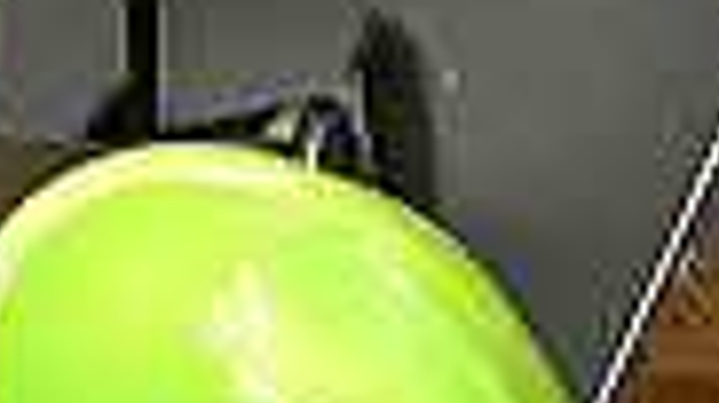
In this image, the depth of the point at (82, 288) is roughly 6 inches.
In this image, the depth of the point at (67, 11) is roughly 23 inches.
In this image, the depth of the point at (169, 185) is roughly 6 inches.
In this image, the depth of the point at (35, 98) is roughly 23 inches.
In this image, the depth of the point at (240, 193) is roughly 6 inches.
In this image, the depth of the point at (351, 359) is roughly 6 inches.
